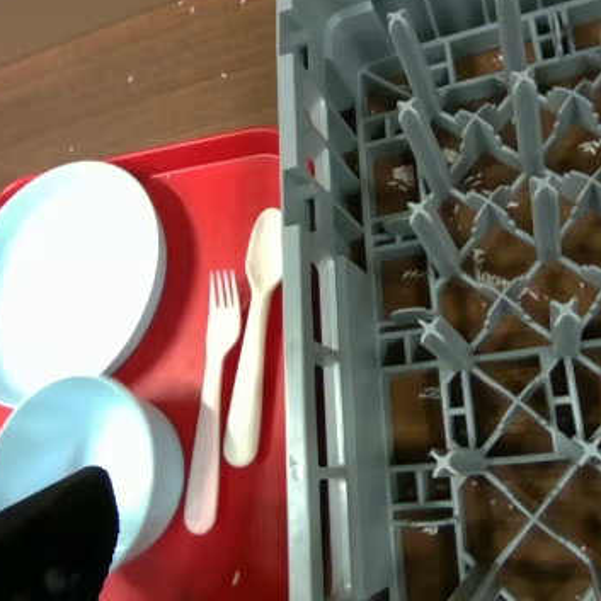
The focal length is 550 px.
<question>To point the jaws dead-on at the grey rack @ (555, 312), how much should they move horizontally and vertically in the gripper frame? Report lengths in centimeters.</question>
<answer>right 8 centimeters / down 4 centimeters</answer>
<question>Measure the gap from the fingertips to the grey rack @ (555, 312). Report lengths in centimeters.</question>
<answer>17 centimeters</answer>
